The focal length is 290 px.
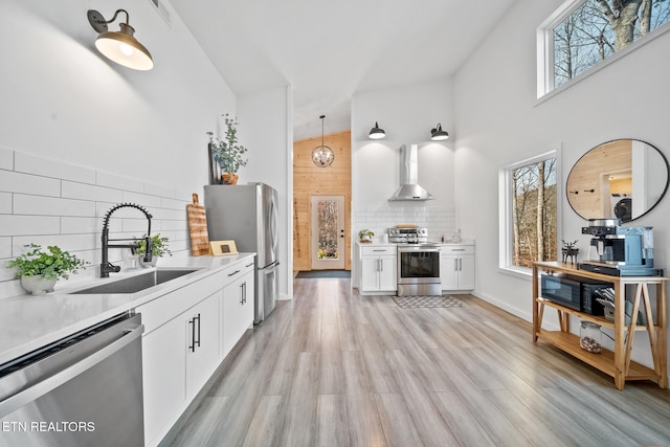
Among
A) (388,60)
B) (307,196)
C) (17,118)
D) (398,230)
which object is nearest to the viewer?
(17,118)

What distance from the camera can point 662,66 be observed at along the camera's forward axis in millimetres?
2051

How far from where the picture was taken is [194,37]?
3094 millimetres

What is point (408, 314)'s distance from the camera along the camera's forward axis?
3.73 meters

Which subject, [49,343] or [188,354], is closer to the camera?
[49,343]

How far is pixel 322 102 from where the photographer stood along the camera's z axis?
527cm

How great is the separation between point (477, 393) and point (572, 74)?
10.5 feet

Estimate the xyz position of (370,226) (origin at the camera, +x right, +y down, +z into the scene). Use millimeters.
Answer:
(632, 57, 5234)

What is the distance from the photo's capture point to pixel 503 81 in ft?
12.7

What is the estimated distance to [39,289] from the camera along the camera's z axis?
4.25 feet

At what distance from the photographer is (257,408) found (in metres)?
1.80

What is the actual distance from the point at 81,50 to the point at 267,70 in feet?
8.26

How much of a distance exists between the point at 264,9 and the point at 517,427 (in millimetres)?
3835

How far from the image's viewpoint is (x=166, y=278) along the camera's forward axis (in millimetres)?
2096

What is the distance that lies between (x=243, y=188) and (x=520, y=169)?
11.4 feet

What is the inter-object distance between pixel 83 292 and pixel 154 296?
17.8 inches

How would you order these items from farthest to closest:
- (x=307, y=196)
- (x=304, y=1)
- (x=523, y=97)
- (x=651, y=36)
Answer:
(x=307, y=196), (x=523, y=97), (x=304, y=1), (x=651, y=36)

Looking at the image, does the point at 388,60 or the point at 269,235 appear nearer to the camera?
the point at 269,235

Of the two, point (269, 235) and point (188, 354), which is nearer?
point (188, 354)

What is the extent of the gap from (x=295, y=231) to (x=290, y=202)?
126 inches

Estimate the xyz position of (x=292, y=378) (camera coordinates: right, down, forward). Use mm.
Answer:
(-314, 1146, 2148)

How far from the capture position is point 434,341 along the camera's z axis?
283cm

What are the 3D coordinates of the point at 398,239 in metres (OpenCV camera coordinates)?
(1.10, 0.27, 5.05)
